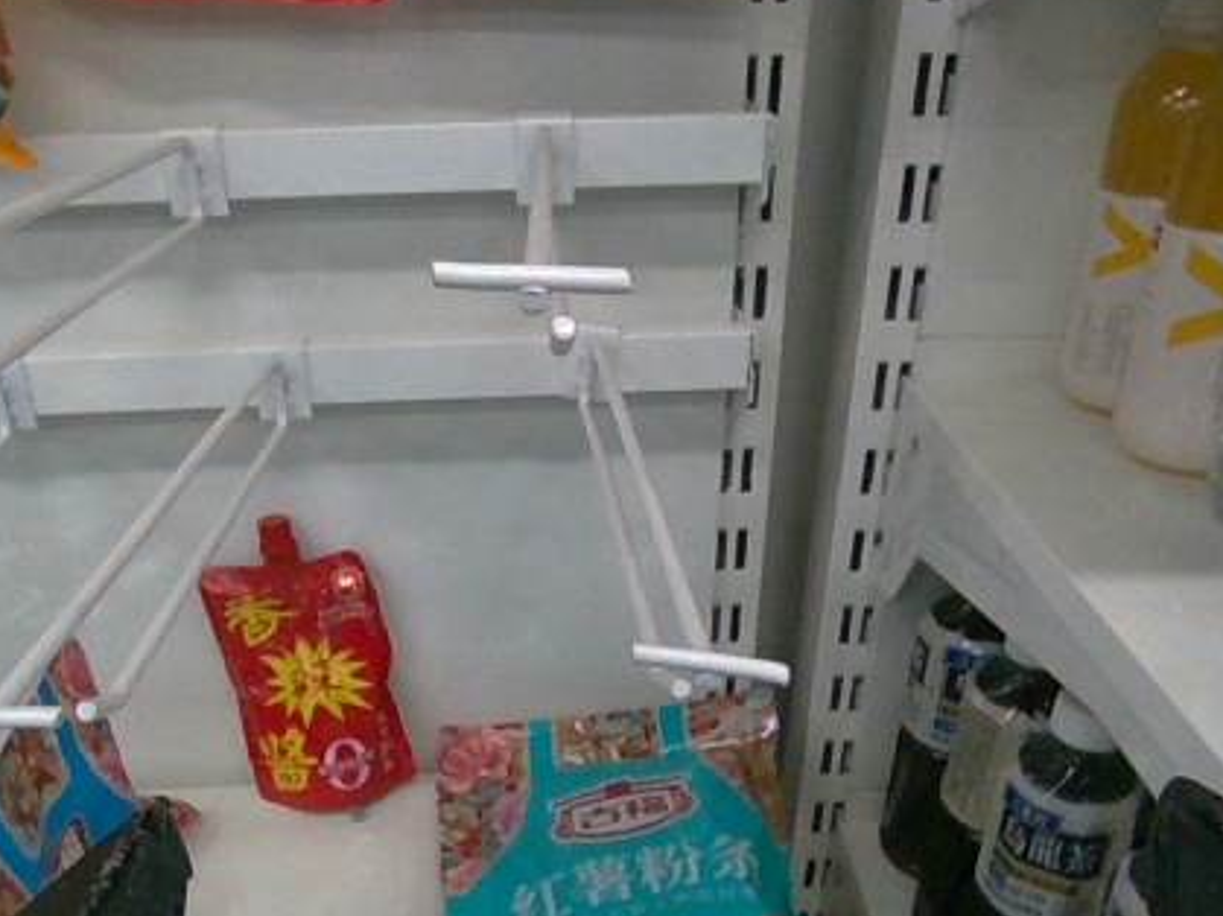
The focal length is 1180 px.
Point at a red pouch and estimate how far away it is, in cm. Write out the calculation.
Pixel: (305, 640)
Edge pixels: (234, 684), (388, 639)
Size in pixels = sqrt((388 - 234)**2 + (684 - 639)**2) = 160 px
Actual size ~ 9.0 cm
Distance from the camera = focal length * actual size / size in pixels = 1180 * 9.0 / 160 = 66.4 cm
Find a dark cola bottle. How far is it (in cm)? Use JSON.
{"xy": [1058, 841], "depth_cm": 50.7}
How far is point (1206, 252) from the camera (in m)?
0.451
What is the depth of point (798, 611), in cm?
71.3
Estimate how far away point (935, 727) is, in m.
0.646
